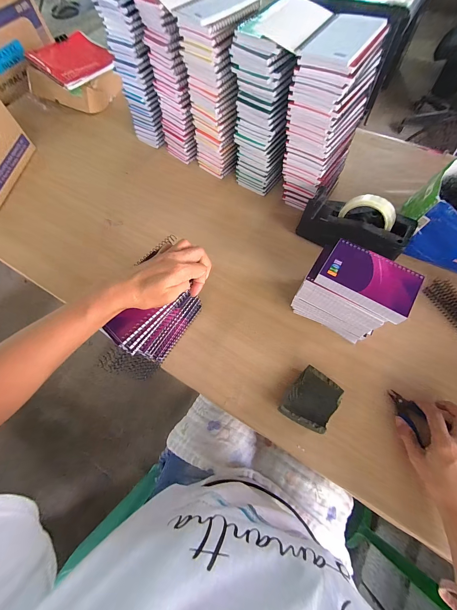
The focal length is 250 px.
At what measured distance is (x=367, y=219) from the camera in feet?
1.556

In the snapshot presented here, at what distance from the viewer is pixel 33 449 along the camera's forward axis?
117.6cm

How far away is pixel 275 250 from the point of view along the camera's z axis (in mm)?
565

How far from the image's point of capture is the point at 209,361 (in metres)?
0.469

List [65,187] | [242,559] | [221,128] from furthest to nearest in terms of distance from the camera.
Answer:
[65,187] → [221,128] → [242,559]

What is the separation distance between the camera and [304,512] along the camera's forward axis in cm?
47.1

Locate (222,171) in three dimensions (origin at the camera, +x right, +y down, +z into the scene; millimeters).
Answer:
(-16, -352, 663)

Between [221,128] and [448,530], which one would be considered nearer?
[448,530]

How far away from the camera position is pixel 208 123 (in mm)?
573

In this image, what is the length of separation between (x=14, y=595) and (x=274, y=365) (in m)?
0.373

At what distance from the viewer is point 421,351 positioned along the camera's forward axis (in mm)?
459

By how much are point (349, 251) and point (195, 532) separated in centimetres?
39.2

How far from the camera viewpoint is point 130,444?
1.277 metres

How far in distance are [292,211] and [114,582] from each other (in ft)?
2.117

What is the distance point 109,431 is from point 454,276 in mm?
1497

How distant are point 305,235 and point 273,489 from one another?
52.5cm

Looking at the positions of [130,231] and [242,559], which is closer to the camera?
[242,559]

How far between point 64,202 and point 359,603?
884 mm

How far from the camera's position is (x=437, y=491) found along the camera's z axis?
0.340m

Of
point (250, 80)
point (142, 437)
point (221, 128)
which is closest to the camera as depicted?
point (250, 80)

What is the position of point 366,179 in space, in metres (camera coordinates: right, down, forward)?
(0.357, -0.323, 0.648)

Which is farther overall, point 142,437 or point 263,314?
point 142,437

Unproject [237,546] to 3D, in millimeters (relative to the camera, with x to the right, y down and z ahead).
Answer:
(8, 212, 220)
